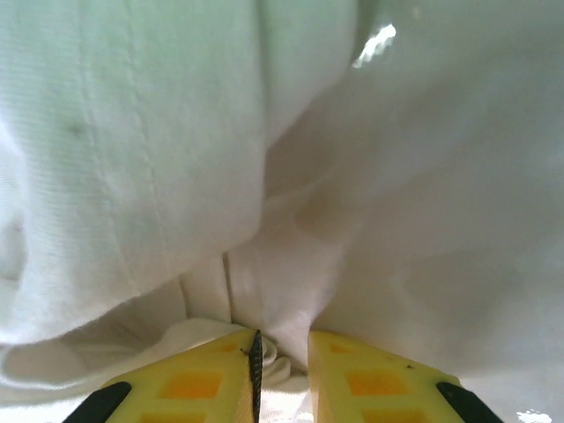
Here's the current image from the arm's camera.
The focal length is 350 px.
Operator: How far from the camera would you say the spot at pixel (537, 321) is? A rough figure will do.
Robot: 6 cm
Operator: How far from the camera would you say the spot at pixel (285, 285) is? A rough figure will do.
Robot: 8 cm
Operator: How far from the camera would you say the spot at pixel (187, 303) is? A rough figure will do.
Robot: 9 cm
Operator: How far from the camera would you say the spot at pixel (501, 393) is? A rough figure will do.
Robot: 8 cm
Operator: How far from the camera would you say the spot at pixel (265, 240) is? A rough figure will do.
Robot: 8 cm
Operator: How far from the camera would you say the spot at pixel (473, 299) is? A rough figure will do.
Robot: 7 cm
